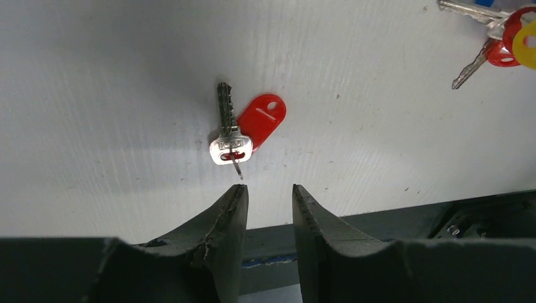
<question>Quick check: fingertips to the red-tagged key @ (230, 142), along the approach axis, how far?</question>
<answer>2.5 centimeters</answer>
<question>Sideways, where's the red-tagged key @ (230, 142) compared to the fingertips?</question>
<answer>left by 2.3 centimeters</answer>
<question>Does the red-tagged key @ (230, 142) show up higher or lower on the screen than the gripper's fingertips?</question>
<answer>higher</answer>
